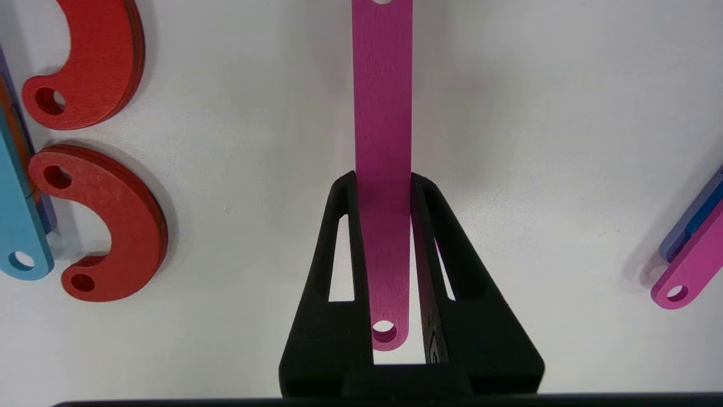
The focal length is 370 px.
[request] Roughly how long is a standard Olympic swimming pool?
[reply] A standard Olympic swimming pool is 50 metres long.
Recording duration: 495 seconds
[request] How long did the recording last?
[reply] The recording lasted 495 seconds.
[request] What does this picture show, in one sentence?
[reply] It shows a black gripper holding a pink bar over a light surface with other colourful pieces lying around it.
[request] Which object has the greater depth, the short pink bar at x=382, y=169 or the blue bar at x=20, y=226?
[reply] Looks like the blue bar.
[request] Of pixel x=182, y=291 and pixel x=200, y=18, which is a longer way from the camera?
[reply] Pixel x=182, y=291 lies farther out.
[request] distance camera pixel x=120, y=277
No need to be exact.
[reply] It's roughly 16cm from the lens.
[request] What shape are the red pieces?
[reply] Curved, like thick arcs
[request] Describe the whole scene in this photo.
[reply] A black gripper holds a long pink bar with holes in it above a pale, plain surface. Two curved red pieces with holes lie to the left, beside some blue, orange and purple bars. On the right, a pink piece and blue pieces are partly in view.
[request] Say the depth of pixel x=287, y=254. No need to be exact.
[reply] Around 17cm.
